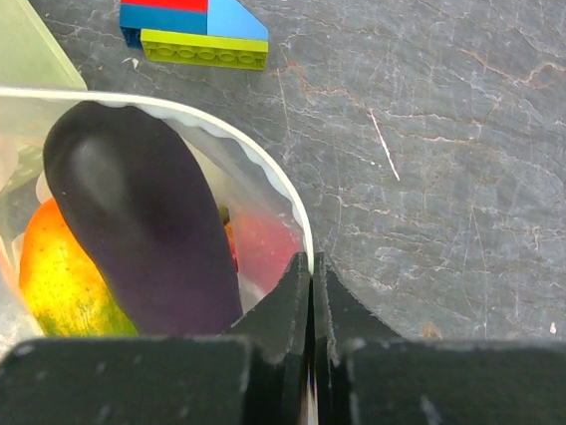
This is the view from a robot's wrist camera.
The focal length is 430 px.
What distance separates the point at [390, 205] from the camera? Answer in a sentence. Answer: The distance from the camera to the point at [390, 205] is 37.2 centimeters.
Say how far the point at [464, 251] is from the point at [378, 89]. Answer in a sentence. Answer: The point at [464, 251] and the point at [378, 89] sit about 16.7 centimeters from each other.
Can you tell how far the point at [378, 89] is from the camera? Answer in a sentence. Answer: Along the camera's viewing axis, the point at [378, 89] is 38.5 centimeters out.
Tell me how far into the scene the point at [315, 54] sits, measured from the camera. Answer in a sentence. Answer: The point at [315, 54] is at a depth of 38.1 centimeters.
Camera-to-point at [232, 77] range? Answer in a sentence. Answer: The z-distance from the camera to the point at [232, 77] is 36.7 centimeters.
